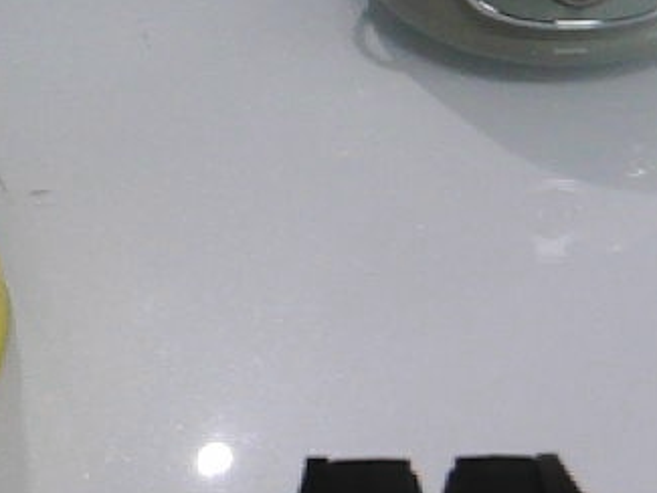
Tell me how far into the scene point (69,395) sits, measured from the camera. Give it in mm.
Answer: 430mm
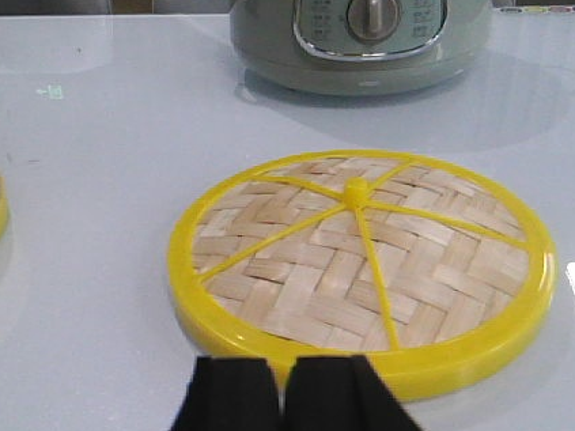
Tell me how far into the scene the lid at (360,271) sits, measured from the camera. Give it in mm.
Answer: 343mm
